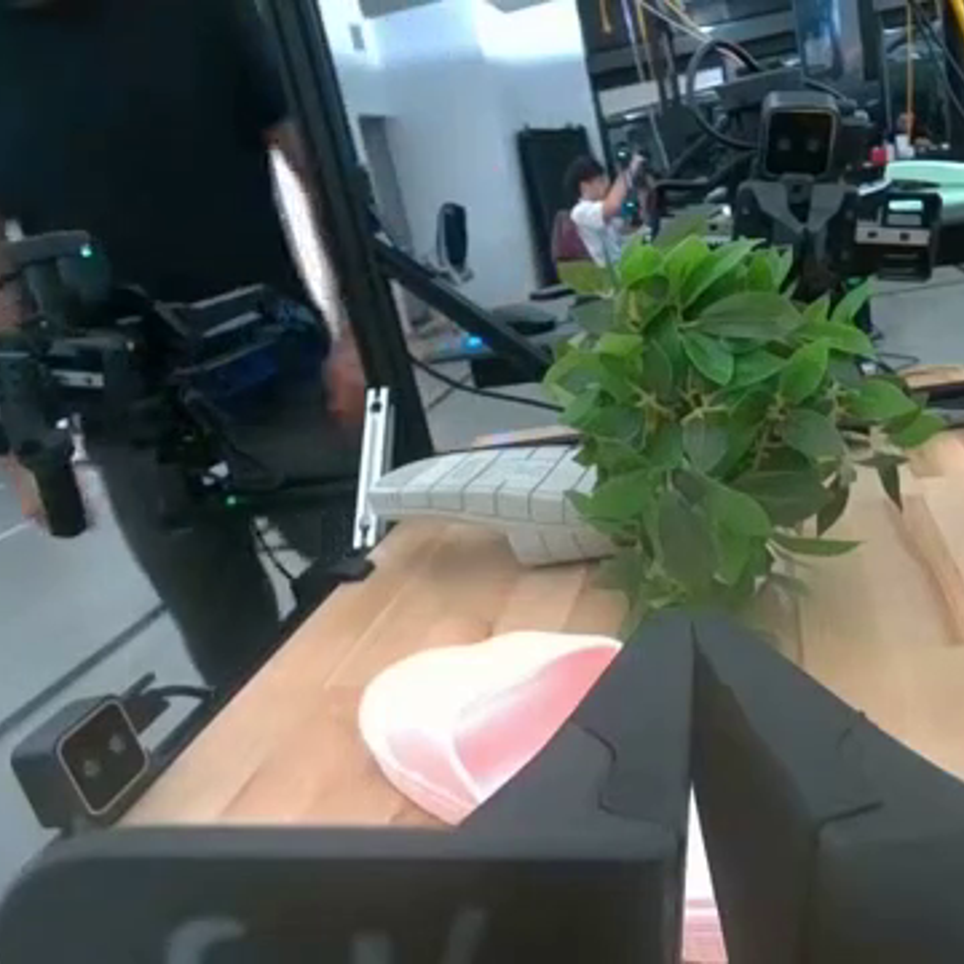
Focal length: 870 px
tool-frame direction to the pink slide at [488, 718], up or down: down
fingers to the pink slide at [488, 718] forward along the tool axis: 21 centimeters
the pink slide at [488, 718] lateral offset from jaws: left 6 centimeters
